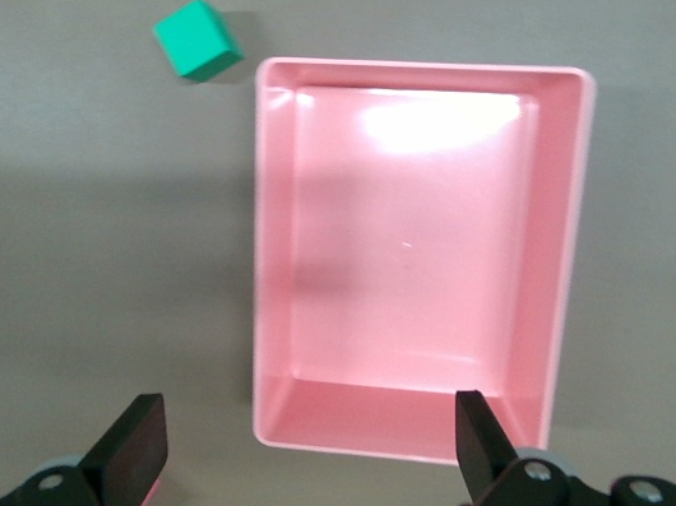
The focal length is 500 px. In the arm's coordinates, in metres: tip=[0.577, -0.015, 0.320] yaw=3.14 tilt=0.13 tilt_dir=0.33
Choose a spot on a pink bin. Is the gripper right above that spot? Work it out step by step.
Pink bin: pixel (570, 232)
Going straight down, the gripper lands at: (369, 228)
Offset right in the picture ≈ 0.157 m
Offset up in the picture ≈ 0.015 m
Picture right, in the arm's axes = (cos(yaw), sin(yaw)) = (cos(3.14), sin(3.14)) = (-1.000, 0.002)
Picture up, in the arm's axes = (-sin(yaw), cos(yaw)) = (-0.002, -1.000)
Move = offset right × picture right + offset up × picture up = 0.157 × (-1.000, 0.002) + 0.015 × (-0.002, -1.000) = (-0.157, -0.015) m
Goal = tip + move = (0.577, -0.015) + (-0.157, -0.015) = (0.420, -0.030) m
Length of the move = √((-0.157)² + (-0.015)²) = 0.158 m
Lined up (within 0.02 m)? 0.158 ≥ 0.02, so no
